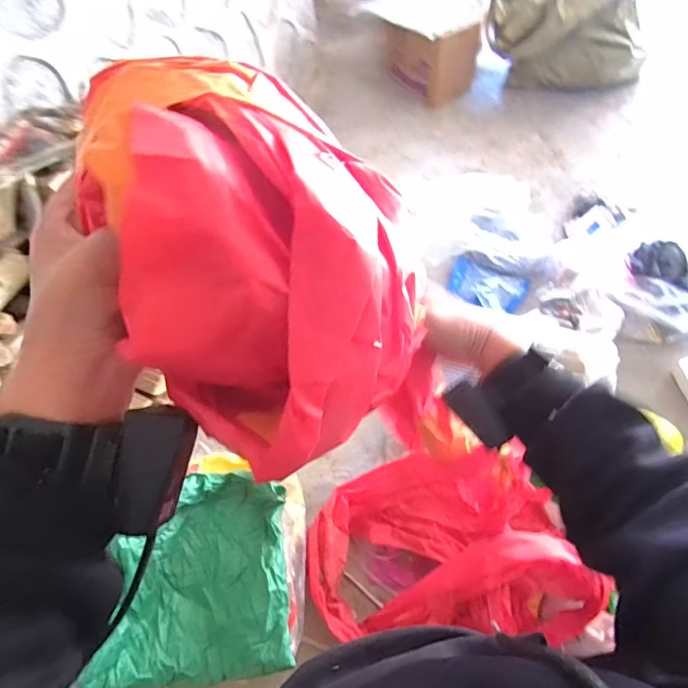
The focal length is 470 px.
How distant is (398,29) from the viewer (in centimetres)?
240.1

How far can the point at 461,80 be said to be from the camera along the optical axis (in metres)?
2.529

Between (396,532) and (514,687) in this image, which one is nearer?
(514,687)

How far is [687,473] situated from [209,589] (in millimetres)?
1058

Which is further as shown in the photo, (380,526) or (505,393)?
(380,526)

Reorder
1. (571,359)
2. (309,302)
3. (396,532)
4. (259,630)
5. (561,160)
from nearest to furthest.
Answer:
(309,302), (259,630), (396,532), (571,359), (561,160)

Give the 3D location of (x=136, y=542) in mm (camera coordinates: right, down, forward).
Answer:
(-440, 438, 1058)

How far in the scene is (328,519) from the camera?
1223mm

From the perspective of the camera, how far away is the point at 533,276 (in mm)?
1918

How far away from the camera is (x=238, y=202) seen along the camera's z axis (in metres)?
0.197

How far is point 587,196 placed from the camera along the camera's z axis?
1.940m

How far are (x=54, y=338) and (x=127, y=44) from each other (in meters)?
1.586

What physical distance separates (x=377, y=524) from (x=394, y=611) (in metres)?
0.256

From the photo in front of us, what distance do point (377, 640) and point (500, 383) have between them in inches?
9.83

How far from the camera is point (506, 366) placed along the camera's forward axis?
1.264ft

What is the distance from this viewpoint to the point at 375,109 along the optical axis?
269.1 cm

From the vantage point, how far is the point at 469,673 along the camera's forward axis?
0.818ft

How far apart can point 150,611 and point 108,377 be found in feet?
3.330

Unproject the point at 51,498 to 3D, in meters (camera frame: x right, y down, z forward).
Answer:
(-0.140, 0.077, 0.246)

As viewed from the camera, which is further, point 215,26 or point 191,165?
point 215,26

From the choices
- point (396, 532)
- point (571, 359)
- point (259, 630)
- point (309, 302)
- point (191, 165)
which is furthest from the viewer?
point (571, 359)

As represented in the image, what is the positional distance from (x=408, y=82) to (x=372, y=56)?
0.228m

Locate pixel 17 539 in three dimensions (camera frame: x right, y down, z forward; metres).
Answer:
(-0.148, 0.092, 0.234)
